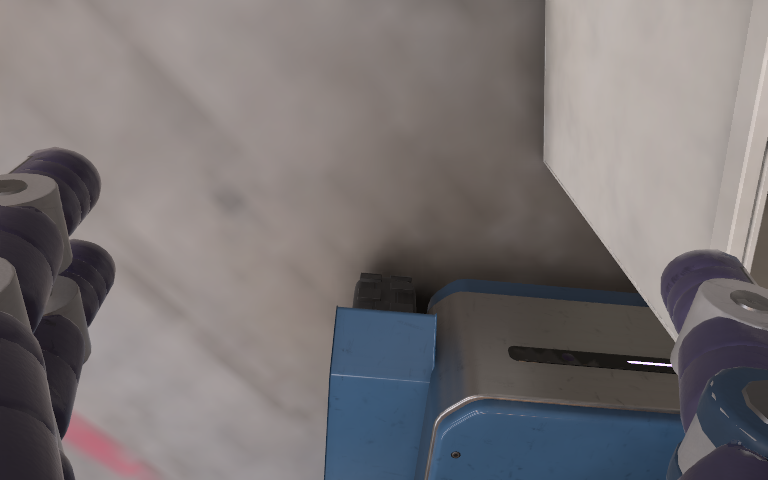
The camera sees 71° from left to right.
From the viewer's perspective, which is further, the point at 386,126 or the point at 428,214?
the point at 428,214

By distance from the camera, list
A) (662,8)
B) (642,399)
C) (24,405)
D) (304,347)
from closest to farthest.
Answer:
(24,405) < (662,8) < (642,399) < (304,347)

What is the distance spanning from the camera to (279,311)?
72.7cm

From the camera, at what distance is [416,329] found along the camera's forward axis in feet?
1.756

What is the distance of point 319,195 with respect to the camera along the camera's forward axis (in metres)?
0.647

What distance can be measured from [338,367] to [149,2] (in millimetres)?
420

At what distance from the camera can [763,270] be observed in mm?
373

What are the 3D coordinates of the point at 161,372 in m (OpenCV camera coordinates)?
(-0.325, 0.194, 0.782)

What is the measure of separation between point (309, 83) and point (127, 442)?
0.648 meters

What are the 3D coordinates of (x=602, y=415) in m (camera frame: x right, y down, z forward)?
(0.184, 0.148, 0.451)

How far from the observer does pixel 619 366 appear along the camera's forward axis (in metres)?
0.503

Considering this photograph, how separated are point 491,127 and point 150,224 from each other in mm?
433

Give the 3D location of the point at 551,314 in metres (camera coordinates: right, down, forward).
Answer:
(0.180, 0.080, 0.576)

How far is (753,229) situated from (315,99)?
1.494 ft

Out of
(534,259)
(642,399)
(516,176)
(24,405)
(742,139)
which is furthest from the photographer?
(534,259)

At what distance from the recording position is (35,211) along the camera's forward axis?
0.093 m

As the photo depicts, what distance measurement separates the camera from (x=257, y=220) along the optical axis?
26.15 inches

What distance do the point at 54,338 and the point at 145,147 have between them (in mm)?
583

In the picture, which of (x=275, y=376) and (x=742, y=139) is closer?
(x=742, y=139)

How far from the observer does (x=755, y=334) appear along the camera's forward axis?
9.4cm

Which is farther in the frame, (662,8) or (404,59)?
(404,59)

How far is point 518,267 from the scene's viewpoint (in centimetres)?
68.6

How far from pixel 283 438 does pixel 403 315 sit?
1.379 feet
